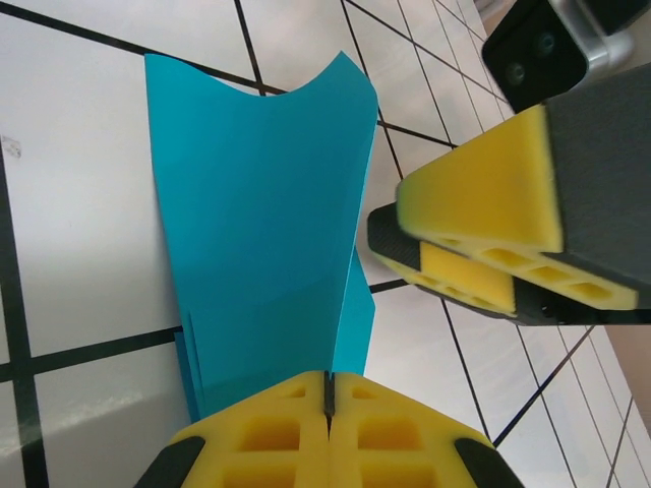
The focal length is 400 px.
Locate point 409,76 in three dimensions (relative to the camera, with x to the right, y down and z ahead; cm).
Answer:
(6.8, -13.4, 31.6)

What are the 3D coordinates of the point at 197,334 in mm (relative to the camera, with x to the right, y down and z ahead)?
(-38, 26, 120)

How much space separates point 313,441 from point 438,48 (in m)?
0.421

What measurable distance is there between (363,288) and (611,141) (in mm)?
112

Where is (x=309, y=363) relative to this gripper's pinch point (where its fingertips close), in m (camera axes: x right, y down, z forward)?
(-0.006, 0.002, 0.031)

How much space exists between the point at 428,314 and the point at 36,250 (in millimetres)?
181

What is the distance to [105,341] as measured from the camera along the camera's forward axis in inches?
4.09

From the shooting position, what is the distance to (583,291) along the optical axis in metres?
0.104

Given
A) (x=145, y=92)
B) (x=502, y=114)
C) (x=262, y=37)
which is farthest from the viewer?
(x=502, y=114)

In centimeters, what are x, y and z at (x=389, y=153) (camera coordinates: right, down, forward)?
(4.0, -5.8, 24.9)

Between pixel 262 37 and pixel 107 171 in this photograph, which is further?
pixel 262 37

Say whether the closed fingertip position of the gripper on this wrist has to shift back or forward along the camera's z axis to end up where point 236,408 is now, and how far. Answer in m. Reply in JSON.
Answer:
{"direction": "back", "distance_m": 0.020}

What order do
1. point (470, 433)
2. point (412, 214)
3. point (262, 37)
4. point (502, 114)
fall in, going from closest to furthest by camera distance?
point (470, 433), point (412, 214), point (262, 37), point (502, 114)

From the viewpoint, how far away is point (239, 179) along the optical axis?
0.147 m

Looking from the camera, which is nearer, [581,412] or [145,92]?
[145,92]

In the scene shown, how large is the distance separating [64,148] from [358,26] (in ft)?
0.753

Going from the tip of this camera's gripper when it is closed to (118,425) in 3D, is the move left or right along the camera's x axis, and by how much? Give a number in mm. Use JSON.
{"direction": "left", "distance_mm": 53}

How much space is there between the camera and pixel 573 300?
0.151 metres

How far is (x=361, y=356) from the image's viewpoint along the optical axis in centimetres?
16.6

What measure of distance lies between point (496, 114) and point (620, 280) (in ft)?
1.448

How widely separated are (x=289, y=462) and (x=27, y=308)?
0.076 meters

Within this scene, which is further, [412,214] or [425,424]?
[412,214]

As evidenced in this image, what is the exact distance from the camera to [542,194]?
8.8cm

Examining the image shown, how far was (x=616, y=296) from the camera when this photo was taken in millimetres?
96

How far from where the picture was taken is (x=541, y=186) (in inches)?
3.47

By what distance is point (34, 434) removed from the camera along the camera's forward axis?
0.088 meters

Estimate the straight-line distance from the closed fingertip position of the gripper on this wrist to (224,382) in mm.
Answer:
39
